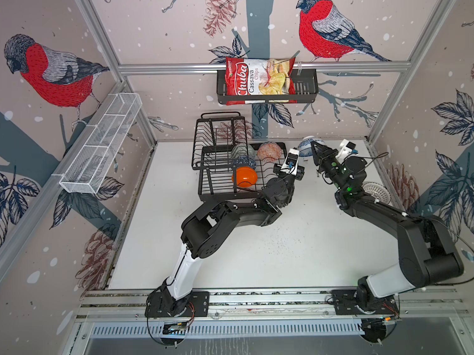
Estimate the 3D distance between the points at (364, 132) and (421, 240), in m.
0.91
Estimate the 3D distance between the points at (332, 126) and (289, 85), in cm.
46.0
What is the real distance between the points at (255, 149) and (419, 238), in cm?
74.6
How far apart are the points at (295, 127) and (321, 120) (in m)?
0.14
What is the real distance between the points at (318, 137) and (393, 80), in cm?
44.3
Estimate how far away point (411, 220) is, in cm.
49.3
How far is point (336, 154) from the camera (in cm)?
76.9
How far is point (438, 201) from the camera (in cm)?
83.6
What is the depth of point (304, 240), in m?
0.89
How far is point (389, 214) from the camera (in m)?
0.54
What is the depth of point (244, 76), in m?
0.90
